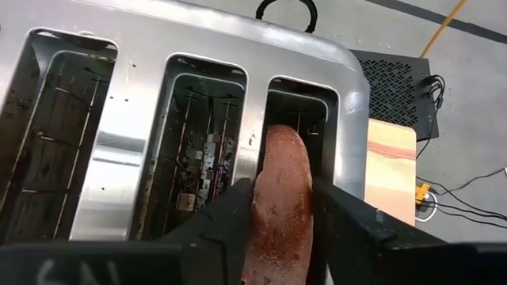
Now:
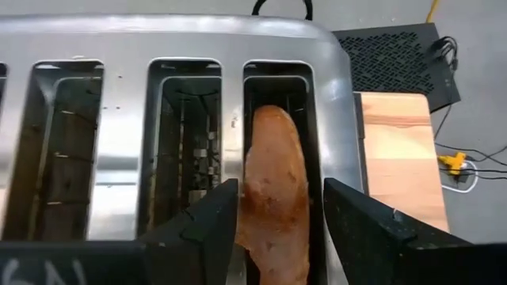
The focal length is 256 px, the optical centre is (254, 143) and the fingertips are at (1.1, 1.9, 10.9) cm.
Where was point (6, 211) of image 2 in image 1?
out of view
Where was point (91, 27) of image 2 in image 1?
[107, 2]
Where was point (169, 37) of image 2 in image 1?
[195, 31]
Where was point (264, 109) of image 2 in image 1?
[279, 129]
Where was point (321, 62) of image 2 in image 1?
[348, 91]
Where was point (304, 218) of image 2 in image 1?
[308, 256]
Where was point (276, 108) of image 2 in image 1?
[292, 131]
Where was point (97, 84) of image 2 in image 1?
[102, 65]
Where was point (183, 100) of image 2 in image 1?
[190, 97]
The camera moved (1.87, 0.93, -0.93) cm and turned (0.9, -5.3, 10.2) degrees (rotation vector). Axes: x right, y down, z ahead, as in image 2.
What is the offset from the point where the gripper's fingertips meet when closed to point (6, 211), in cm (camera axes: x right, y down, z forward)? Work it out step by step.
In image 1: out of view, so can't triangulate
Depth ≈ 11.2 cm
Right of the camera ≈ -11.0 cm
Down from the camera ≈ 3.0 cm
From the fingertips = (right, down, depth) − fingertips = (-11.0, 3.0, 11.2) − (1.1, 1.9, 10.9) = (-12.1, 1.1, 0.3) cm
Would the fingertips close on that exact spot? no
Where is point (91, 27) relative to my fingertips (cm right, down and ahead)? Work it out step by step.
In image 1: (107, 2)
Lens distortion: small
Corrected for the turn = (107, 2) rotated by (-0.9, 5.3, -10.2) degrees = (117, 39)
Shift in x = 117 − 91 = 26 px
Pixels from centre = 117 − 254 = -137 px
Depth = (focal length × move right − pixels from centre × move ahead) ÷ shift = (256 × 1.87 − (-137) × (-0.93)) ÷ 26 = (478.72 − 127.41) ÷ 26 = 351.31 ÷ 26 = 13.5 cm
Right of the camera = (x − centre x) × depth ÷ focal length = (91 − 254) × 13.5 ÷ 256 = -8.6 cm
Down from the camera = (y − centre y) × depth ÷ focal length = (27 − 143) × 13.5 ÷ 256 = -6.1 cm
From the fingertips = (right, down, depth) − fingertips = (-8.6, -6.1, 13.5) − (1.1, 1.9, 10.9) = (-9.7, -8.0, 2.6) cm
Would the fingertips close on that exact spot? no
